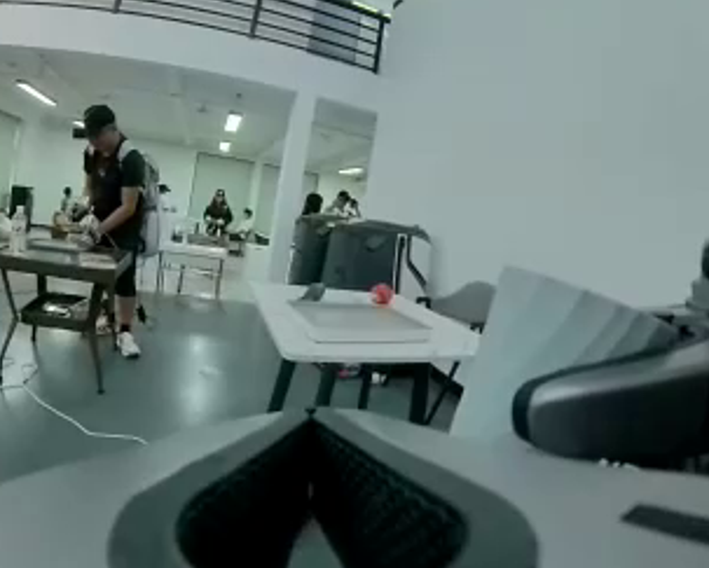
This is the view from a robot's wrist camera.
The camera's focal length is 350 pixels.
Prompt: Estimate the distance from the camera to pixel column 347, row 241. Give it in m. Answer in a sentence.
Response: It's roughly 2.33 metres from the lens.

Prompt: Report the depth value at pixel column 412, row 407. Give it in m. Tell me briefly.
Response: 1.35 metres.

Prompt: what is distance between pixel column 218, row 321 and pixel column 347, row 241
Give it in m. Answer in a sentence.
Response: It comes to 1.52 metres.

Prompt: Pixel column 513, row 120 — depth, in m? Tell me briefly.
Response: Estimated at 2.08 metres.

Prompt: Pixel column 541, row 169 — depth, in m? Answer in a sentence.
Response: The camera is 1.92 metres from pixel column 541, row 169.

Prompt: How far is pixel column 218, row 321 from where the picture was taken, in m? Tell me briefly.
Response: Close to 3.06 metres.

